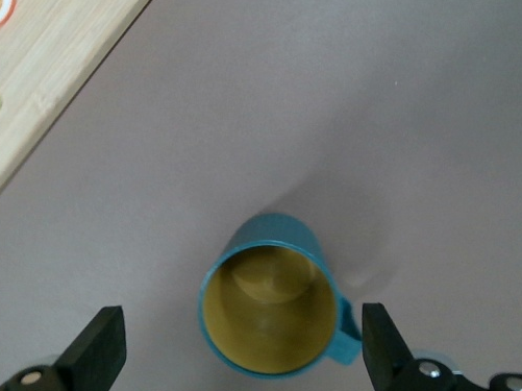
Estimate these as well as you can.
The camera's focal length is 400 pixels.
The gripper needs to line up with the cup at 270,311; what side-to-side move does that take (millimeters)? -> Just about 12 millimeters to the right.
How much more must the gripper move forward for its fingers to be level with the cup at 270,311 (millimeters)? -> That'd be 141 millimeters.
